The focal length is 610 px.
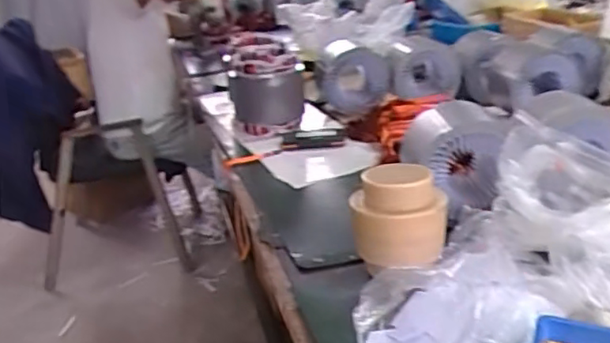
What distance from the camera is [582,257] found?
653 millimetres

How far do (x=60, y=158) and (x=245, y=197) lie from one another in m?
1.428

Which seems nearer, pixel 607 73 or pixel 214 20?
pixel 607 73

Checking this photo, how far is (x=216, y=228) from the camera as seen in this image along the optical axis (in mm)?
2777

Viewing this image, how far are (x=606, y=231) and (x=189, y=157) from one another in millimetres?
1889

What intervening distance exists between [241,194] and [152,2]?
1118 millimetres

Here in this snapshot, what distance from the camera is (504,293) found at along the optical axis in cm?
68.1

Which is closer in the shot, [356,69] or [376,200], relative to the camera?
[376,200]

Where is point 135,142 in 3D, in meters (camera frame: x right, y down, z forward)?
(-0.636, -0.108, 2.275)

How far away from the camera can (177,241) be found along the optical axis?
269.0 cm

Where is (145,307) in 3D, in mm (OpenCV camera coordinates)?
(-568, 487, 2165)

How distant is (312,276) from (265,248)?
0.109 m

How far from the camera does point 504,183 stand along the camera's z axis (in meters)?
0.769

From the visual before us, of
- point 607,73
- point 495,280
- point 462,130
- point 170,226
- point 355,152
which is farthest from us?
point 170,226

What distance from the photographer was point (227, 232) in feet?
8.862

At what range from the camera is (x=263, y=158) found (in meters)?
1.227

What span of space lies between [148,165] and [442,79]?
1.248 meters

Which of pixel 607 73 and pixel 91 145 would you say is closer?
pixel 607 73

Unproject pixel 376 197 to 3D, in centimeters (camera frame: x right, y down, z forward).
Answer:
(8.6, 3.1, 72.7)

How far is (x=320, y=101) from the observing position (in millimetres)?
1571

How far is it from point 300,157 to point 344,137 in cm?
12.3

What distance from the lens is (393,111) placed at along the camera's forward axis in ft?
4.045

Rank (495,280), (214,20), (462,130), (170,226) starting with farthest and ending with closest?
1. (170,226)
2. (214,20)
3. (462,130)
4. (495,280)
